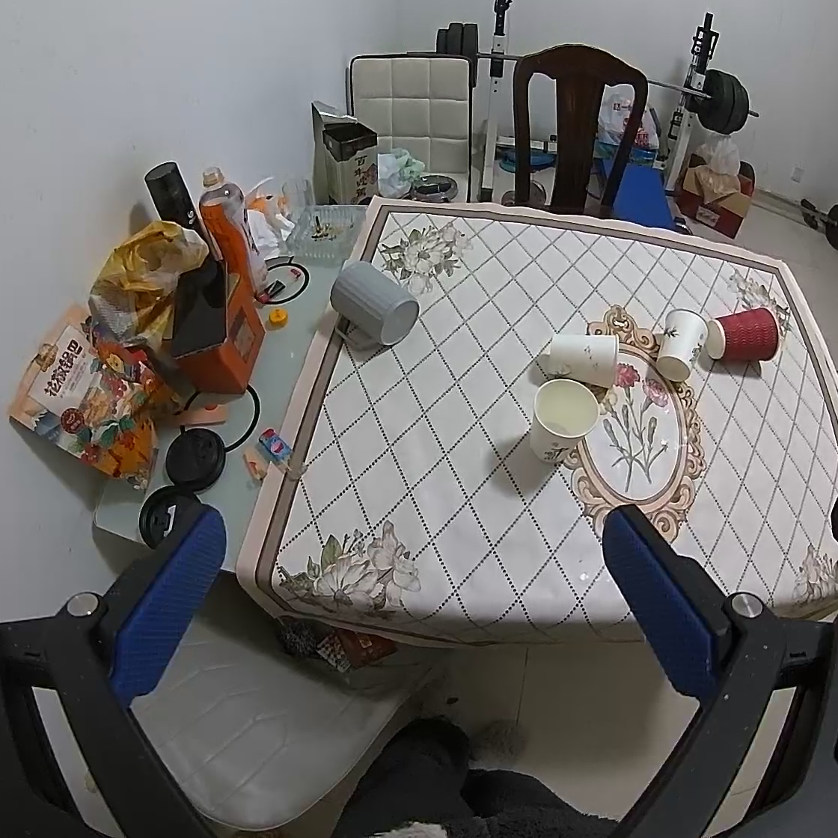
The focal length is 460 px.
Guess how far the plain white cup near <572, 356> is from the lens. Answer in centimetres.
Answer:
Maybe 55.8 centimetres.
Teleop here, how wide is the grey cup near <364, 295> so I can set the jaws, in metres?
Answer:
Close to 0.078 metres.
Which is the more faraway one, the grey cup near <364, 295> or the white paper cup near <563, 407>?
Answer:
The grey cup sits farther back.
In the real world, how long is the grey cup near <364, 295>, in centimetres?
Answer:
Approximately 12.3 centimetres.
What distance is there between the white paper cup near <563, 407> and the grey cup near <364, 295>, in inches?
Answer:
roughly 11.6 inches
